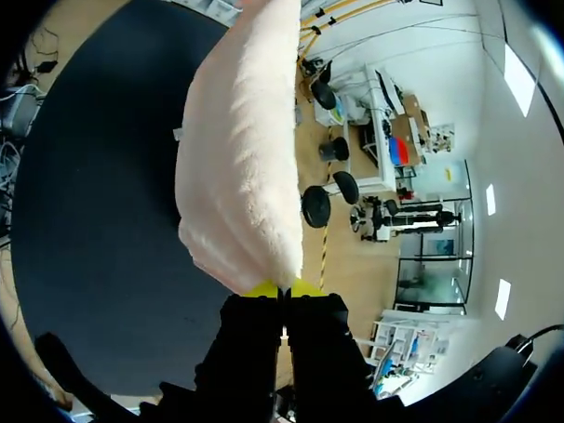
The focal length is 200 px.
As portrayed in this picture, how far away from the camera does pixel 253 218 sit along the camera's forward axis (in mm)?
111

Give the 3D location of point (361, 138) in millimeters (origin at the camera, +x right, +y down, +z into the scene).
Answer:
(1108, -1030, 2449)

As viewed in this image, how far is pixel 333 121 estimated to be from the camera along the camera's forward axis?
1754 millimetres

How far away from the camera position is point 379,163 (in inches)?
56.93

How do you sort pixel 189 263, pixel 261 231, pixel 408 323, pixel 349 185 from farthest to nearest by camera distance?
pixel 408 323 > pixel 349 185 > pixel 189 263 > pixel 261 231

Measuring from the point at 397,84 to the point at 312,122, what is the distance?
127.1 centimetres

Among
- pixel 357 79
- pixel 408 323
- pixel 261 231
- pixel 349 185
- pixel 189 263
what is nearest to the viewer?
pixel 261 231

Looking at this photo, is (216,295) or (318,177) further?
(318,177)

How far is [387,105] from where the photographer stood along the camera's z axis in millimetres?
1496

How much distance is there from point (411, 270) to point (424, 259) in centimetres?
36.5

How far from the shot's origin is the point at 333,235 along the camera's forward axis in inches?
78.65

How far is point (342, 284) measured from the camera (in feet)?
6.853

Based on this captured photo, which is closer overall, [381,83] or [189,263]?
[189,263]

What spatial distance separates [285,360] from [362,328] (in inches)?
68.29

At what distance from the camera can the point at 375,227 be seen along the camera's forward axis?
88.35 inches

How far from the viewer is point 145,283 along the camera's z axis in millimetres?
318

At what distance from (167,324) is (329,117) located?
193.3cm

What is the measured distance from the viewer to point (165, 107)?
358 millimetres

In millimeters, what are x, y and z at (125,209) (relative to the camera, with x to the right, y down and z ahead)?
(-316, -3, 302)

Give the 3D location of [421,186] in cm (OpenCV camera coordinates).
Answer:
(291.4, -52.6, 334.3)

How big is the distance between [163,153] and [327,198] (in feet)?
3.797

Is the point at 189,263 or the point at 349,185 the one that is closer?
the point at 189,263

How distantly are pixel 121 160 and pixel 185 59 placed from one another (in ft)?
1.098
